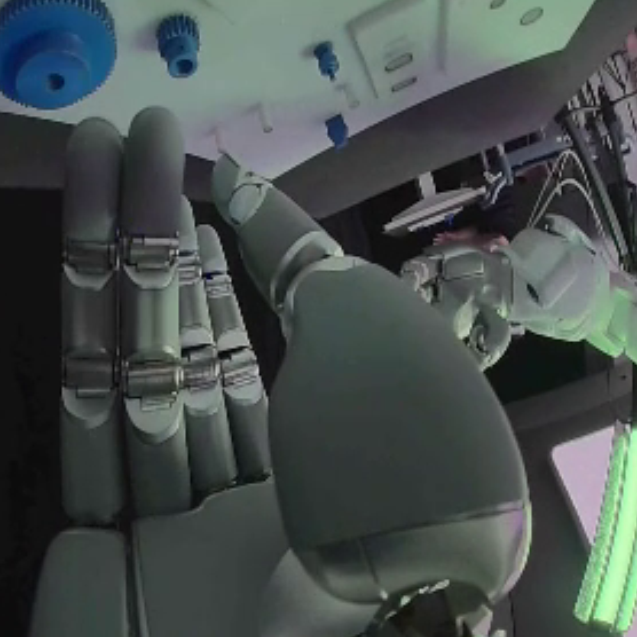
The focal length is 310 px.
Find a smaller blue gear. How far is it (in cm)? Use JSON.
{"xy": [177, 37], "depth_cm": 12.0}
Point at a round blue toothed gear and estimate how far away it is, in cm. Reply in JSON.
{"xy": [49, 42], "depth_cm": 8.4}
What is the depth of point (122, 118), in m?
0.17
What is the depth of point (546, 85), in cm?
30.7
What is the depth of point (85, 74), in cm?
10.4
